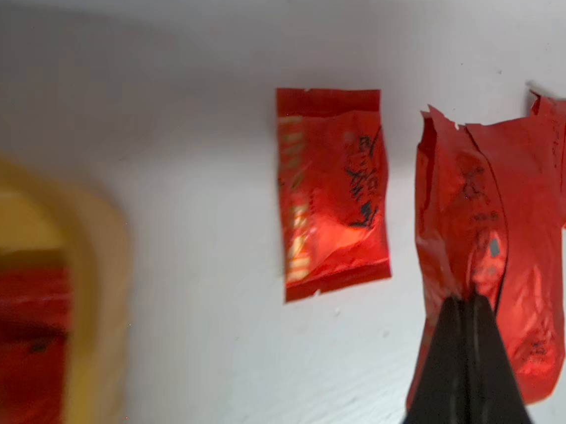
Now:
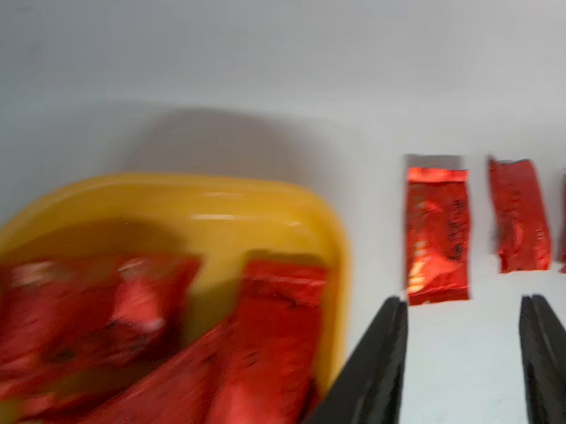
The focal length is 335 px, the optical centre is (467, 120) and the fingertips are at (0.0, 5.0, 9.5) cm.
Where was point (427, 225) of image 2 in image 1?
[310, 180]
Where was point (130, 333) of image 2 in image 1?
out of view
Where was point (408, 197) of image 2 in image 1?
[279, 139]
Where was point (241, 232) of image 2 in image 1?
out of view
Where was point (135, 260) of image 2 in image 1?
out of view
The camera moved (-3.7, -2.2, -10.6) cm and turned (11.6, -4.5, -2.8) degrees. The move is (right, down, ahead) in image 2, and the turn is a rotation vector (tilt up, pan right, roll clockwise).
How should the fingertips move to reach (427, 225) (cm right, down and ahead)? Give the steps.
In image 1: (310, 180)
Lens distortion: small
Without the rotation = (310, 180) rotated by (-11.6, 4.5, 2.8) degrees = (329, 243)
Parallax in x = 329 - 427 = -98 px
Pixels from centre = 329 - 467 = -138 px
Depth = (focal length * move right - pixels from centre * move ahead) / parallax = (335 * (-3.7) - (-138) * (-10.6)) / (-98) = (-1239.5 - 1462.8) / (-98) = -2702.3 / (-98) = 27.6 cm
Right of the camera: about -3.3 cm
Down from the camera: about 8.2 cm
From the fingertips = (right, down, depth) - fingertips = (-3.3, 8.2, 27.6) - (0.0, 5.0, 9.5) = (-3.3, 3.2, 18.1) cm
Is that point where the fingertips would close? no
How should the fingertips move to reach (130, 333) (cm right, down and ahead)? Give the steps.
In image 1: out of view, so can't triangulate
Depth: about 18.5 cm
Right of the camera: about -18.7 cm
Down from the camera: about 11.1 cm
From the fingertips = (right, down, depth) - fingertips = (-18.7, 11.1, 18.5) - (0.0, 5.0, 9.5) = (-18.7, 6.1, 9.0) cm
Is that point where the fingertips would close? no
